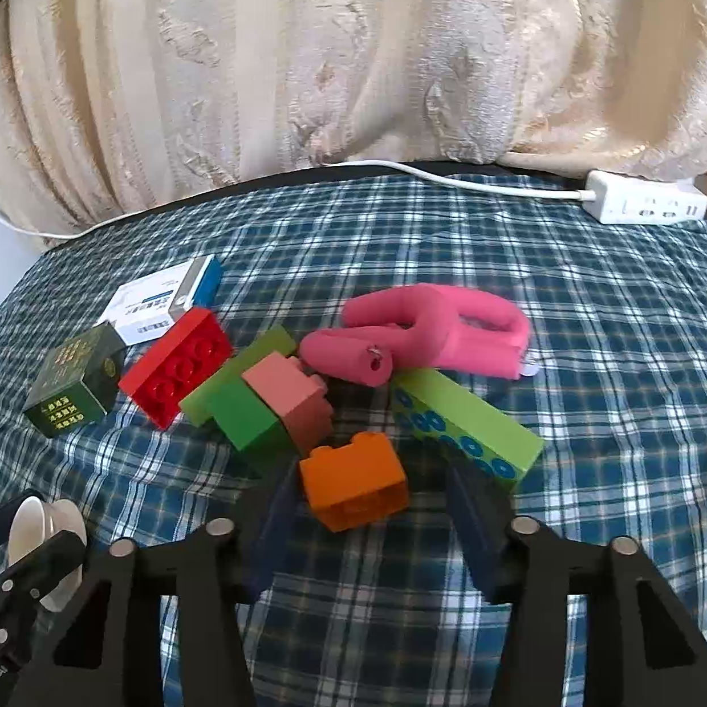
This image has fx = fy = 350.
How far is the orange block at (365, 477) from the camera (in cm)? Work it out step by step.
Physical span ≈ 3.3 cm
Edges: (305, 498), (402, 465)
Span in pixels = √((402 − 305)² + (498 − 465)²) = 102 px
Distance = focal length × physical span ÷ span in pixels = 350 × 3.3 ÷ 102 = 11.3 cm
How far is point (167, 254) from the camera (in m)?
0.295
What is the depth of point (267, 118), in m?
0.319
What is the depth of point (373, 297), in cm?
15.3
